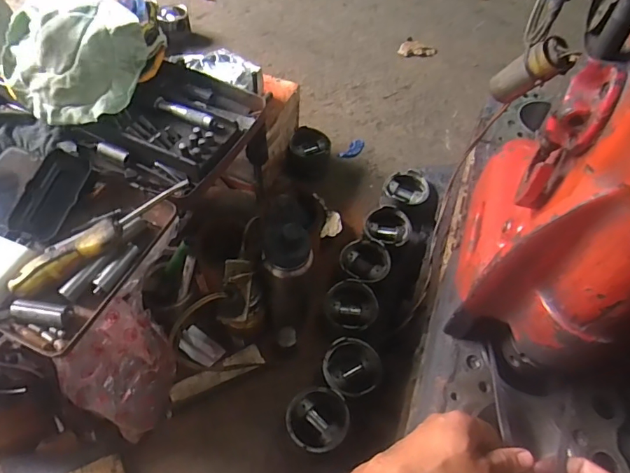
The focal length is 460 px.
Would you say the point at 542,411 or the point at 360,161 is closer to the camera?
the point at 542,411

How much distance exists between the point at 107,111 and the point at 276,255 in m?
0.29

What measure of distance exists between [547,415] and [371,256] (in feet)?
1.46

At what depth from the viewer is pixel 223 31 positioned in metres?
1.41

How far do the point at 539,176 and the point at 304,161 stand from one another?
0.69m

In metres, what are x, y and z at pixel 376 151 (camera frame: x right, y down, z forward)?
(0.152, -0.211, 1.139)

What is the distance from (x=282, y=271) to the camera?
2.267 ft

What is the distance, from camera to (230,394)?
776 mm

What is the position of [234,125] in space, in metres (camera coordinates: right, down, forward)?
(-0.105, -0.144, 0.596)

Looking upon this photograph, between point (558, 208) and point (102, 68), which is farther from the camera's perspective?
point (102, 68)

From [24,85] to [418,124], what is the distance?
3.022 feet

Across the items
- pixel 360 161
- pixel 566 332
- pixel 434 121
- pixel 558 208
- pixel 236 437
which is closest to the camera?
pixel 558 208

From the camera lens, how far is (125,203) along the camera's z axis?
54.1 centimetres

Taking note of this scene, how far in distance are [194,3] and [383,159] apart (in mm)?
881

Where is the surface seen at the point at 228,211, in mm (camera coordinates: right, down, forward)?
(-151, -43, 801)

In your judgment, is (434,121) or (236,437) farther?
(434,121)

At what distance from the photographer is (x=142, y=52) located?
1.910 ft

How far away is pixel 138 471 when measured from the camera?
0.70m

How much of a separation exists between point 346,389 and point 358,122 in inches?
28.33

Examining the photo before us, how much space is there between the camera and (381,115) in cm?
124.5

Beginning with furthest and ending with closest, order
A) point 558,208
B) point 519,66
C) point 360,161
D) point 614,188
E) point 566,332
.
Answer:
point 360,161
point 519,66
point 566,332
point 558,208
point 614,188

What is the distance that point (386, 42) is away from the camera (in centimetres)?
141.9

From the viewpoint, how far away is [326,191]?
1.05 m
